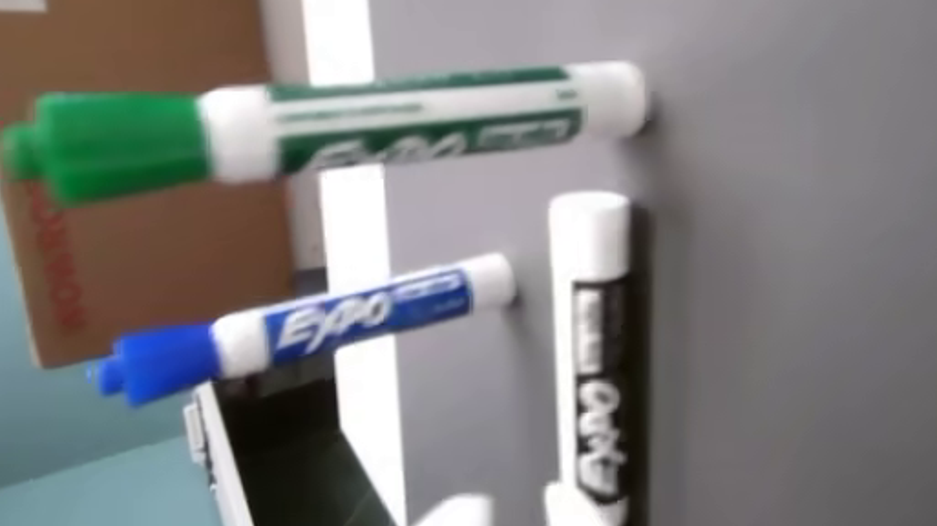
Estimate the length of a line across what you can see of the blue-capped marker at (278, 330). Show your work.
Physical span ≈ 11.8 cm
Opposite edges: (93, 381), (511, 267)
Apparent span = √((511 − 93)² + (381 − 267)²) = 433 px
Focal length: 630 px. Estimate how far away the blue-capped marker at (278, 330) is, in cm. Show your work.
Distance from the camera = focal length × physical span ÷ apparent span = 630 × 11.8 ÷ 433 = 17.2 cm
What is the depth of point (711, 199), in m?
0.130
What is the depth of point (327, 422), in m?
2.364
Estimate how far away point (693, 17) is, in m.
0.127
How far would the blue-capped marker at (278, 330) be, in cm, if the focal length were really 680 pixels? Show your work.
Distance from the camera = focal length × physical span ÷ apparent span = 680 × 11.8 ÷ 433 = 18.5 cm
